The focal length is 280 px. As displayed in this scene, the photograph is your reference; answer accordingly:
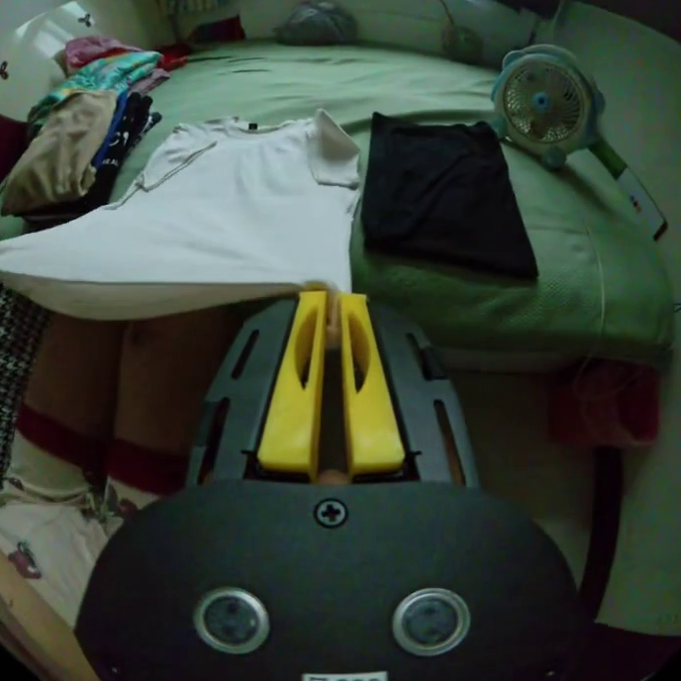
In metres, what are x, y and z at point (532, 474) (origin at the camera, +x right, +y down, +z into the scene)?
(0.627, 0.465, 0.739)

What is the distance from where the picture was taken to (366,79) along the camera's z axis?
0.675 meters

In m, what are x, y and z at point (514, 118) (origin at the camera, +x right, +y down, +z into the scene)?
(0.467, -0.567, 0.487)

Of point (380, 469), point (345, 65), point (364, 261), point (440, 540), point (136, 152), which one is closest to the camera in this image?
point (440, 540)

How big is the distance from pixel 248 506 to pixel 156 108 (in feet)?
3.722

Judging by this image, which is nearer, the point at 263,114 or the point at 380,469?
the point at 380,469

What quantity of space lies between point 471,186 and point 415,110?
0.297 m

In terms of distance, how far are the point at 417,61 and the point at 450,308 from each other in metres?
1.275

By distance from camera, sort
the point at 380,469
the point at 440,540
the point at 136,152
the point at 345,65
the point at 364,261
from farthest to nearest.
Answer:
the point at 345,65 → the point at 136,152 → the point at 364,261 → the point at 380,469 → the point at 440,540

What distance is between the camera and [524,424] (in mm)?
799

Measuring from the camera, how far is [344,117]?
53.6cm

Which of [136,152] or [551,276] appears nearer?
[551,276]

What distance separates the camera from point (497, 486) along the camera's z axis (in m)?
0.736

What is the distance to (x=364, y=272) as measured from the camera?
38.6cm

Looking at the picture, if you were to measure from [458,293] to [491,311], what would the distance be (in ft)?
0.209

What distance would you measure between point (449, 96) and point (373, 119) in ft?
1.505

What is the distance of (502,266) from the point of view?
37.9 centimetres

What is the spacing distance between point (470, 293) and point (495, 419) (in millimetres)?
619

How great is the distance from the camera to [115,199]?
0.438 metres

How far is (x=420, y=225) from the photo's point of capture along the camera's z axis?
15.29 inches

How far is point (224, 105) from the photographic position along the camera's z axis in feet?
1.834

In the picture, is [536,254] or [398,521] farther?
[536,254]

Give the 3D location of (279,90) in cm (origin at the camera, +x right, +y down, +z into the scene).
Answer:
(-18.8, -73.9, 60.0)
